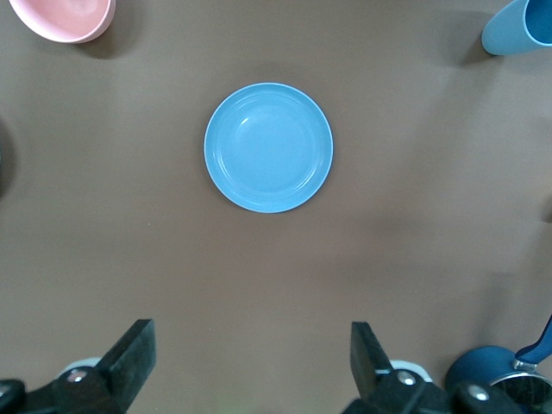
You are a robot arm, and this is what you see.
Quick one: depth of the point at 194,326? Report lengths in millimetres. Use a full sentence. In this image, the depth of the point at 194,326 is roughly 603 millimetres.
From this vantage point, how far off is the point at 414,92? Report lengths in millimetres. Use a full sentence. The point at 414,92 appears at a camera distance of 522 millimetres.
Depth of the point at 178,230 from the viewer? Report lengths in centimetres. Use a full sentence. From where the picture was taken, the point at 178,230 is about 56.4 centimetres away.
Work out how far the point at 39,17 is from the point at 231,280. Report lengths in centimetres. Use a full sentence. Measured in 3D, the distance from the point at 39,17 to the point at 231,280 is 48.5 centimetres.
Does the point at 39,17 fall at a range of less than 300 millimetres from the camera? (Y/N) N
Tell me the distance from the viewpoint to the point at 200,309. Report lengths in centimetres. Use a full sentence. The estimated depth of the point at 200,309 from the camera is 59.5 centimetres.
